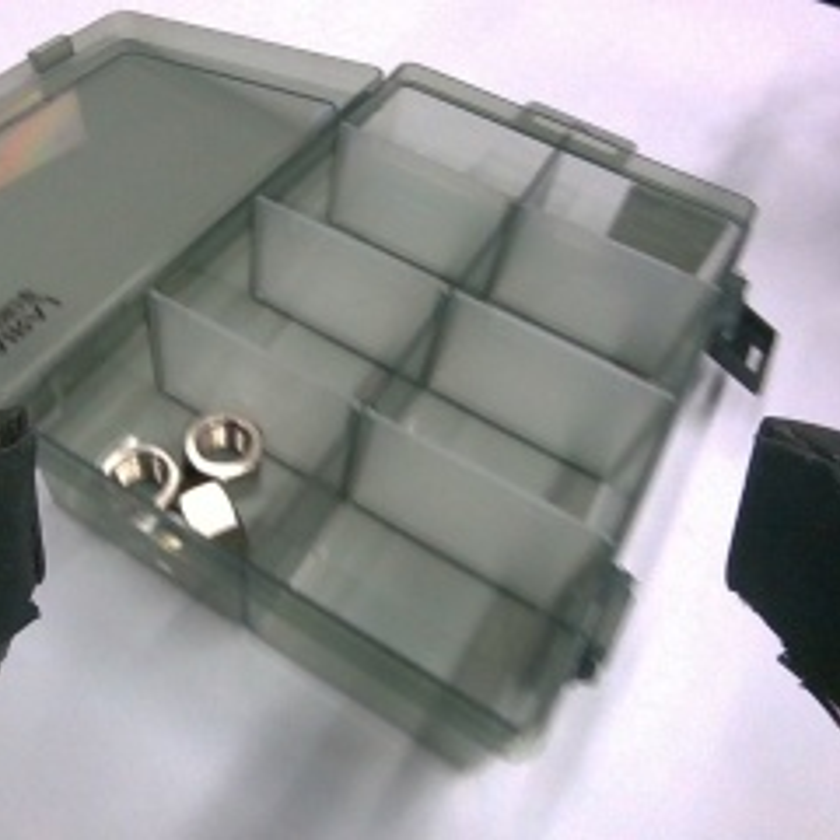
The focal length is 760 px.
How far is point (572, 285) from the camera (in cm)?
24.2
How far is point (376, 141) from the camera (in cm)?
24.6
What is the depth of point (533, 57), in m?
0.36
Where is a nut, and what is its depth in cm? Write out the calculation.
Pixel: (225, 439)
Endpoints: (187, 448), (260, 448)
Apparent size = 260 - 187 = 73 px
Actual size ≈ 2.0 cm
Depth = focal length × actual size / apparent size = 760 × 2.0 / 73 = 20.8 cm
